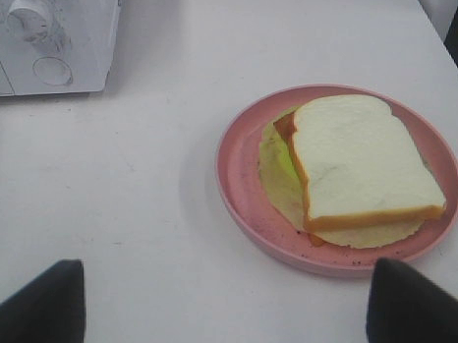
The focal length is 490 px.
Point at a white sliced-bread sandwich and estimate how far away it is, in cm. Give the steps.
Pixel: (364, 176)
Endpoints: (299, 180), (415, 147)
Size in the image = √((415 - 299)² + (180 - 147)²) = 121 px
Actual size ≈ 10.4 cm
Distance = focal length · actual size / size in the image = 490 · 10.4 / 121 = 42.1 cm
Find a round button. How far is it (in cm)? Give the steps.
Pixel: (52, 70)
Endpoints: (33, 71), (71, 71)
Size in the image = 71 - 33 = 38 px
Actual size ≈ 3.6 cm
Distance = focal length · actual size / size in the image = 490 · 3.6 / 38 = 46.4 cm
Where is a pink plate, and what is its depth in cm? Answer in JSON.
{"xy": [251, 209], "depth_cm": 43.1}
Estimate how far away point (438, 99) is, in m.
0.53
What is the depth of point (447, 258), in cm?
40.6
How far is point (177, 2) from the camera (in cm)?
65.6
